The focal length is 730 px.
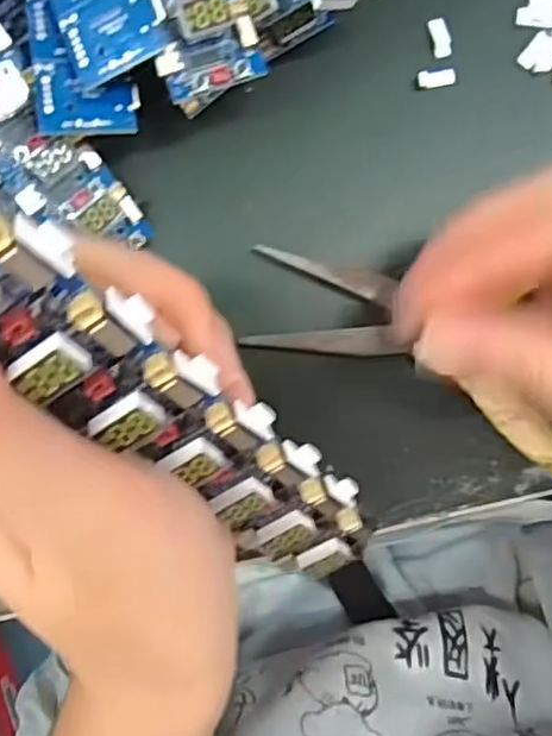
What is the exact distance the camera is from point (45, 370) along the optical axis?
122mm

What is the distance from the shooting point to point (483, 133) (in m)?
0.25

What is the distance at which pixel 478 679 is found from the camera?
1.169ft

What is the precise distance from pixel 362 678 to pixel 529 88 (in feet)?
0.82

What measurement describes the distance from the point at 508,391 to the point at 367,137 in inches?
4.44

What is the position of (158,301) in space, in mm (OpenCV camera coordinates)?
(-24, -13, 143)

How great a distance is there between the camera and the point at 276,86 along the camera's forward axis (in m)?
0.24

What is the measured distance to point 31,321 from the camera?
0.400 feet

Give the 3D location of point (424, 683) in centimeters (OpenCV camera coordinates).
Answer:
(6.6, 14.5, 34.6)

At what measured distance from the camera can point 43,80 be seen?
7.99 inches

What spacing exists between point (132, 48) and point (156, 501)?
5.07 inches

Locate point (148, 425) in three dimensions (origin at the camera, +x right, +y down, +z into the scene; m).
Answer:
(-0.025, 0.011, 0.139)

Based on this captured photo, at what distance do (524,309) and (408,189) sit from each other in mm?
92

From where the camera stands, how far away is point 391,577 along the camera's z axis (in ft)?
1.46

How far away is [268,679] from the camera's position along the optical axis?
328mm

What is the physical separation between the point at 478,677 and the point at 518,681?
1.9 cm

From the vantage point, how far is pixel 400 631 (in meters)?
0.36
